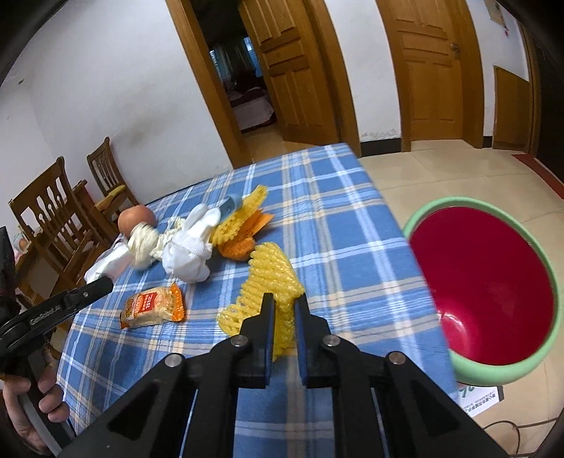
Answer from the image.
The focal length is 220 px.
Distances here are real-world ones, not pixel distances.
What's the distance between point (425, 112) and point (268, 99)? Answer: Somewhere around 2361 mm.
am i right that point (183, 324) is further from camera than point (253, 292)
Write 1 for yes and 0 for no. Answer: 1
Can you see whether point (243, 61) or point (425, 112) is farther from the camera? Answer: The farther one is point (243, 61).
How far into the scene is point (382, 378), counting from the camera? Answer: The camera is 61 mm from point (382, 378).
